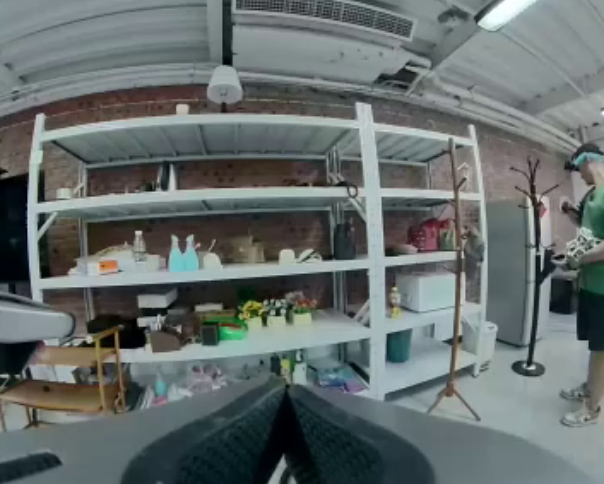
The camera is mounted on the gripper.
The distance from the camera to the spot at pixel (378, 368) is 4.9 ft.
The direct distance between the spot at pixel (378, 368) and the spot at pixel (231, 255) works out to 4.0 ft.
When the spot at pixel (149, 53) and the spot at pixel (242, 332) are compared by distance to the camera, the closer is the spot at pixel (242, 332).
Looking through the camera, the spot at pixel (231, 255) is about 5.8 ft away.
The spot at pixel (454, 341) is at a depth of 4.5 ft.
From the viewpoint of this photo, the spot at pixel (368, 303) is 5.1 ft away.
